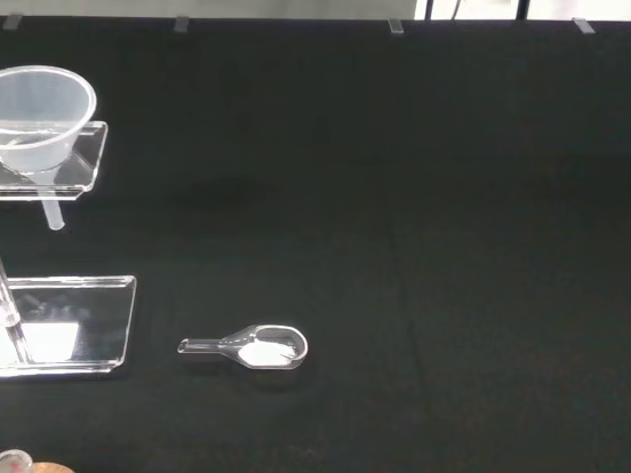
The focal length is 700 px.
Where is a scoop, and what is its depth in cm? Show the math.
Location: (262, 346)
Edges: (178, 347), (306, 347)
Apparent size = 306 − 178 = 128 px
Real size ≈ 10.7 cm
Depth = focal length × real size / apparent size = 700 × 10.7 / 128 = 58.5 cm
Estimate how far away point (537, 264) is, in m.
0.678
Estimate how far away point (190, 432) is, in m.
0.532
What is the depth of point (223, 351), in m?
0.581
